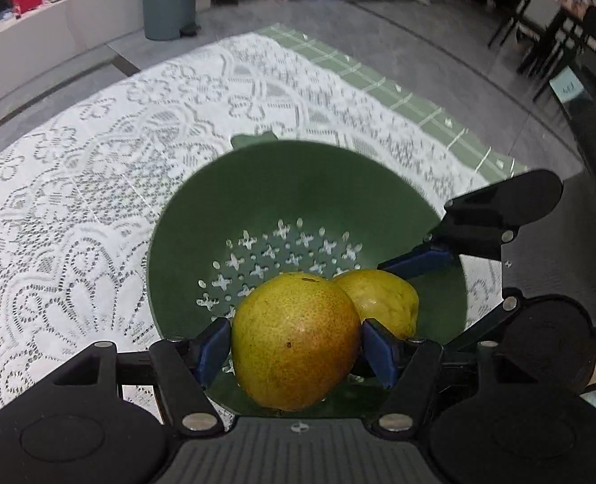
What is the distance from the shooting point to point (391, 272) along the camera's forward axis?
0.22m

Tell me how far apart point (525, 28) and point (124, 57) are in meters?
3.26

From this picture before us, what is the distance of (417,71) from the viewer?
1445 mm

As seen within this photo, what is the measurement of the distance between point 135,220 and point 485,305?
0.34 m

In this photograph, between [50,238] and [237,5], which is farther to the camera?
[237,5]

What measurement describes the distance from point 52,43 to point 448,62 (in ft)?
6.83

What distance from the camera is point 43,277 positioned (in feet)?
0.76

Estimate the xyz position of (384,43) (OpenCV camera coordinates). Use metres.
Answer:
(0.477, -1.096, 1.567)

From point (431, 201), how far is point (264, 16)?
169.3 centimetres

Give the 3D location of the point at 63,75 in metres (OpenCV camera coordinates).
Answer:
(-1.009, -0.722, 1.041)

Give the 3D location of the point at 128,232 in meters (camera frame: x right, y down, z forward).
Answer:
(-0.151, -0.008, 0.270)

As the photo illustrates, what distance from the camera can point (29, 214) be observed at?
0.846ft

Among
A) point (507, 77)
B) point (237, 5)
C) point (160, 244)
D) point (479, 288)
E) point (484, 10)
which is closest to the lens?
point (160, 244)

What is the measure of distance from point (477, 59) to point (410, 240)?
234.2cm

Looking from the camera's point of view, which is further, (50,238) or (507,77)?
(507,77)

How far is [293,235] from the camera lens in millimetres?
292

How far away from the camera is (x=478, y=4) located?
11.091 feet

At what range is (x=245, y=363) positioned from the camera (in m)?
0.13

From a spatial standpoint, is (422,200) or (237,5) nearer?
(422,200)

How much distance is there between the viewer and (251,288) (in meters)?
0.27

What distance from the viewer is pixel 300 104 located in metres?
0.40

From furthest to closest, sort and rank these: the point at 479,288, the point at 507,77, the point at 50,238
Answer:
the point at 507,77 > the point at 479,288 > the point at 50,238

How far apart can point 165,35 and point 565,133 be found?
2.43m
